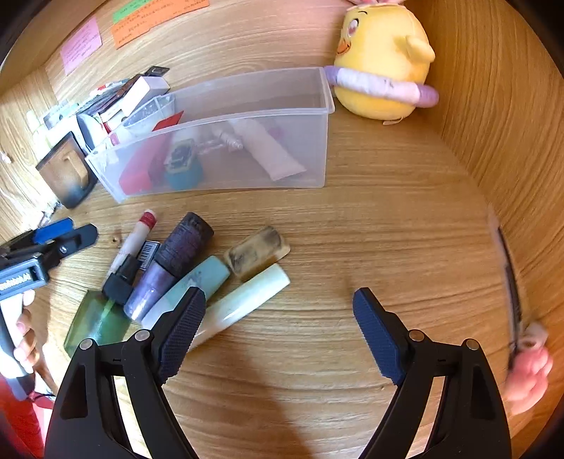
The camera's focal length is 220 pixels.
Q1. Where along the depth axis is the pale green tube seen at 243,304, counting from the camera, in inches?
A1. 4.6 in

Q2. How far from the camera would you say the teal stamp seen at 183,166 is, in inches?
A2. 6.9 in

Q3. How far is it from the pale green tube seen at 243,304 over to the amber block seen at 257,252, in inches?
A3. 1.4 in

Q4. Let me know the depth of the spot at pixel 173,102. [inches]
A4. 10.1 in

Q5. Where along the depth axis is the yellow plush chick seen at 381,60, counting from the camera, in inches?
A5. 6.0 in

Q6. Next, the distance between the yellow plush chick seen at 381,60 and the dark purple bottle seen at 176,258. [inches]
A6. 10.4 in

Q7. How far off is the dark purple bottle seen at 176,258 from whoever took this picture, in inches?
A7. 5.2 in

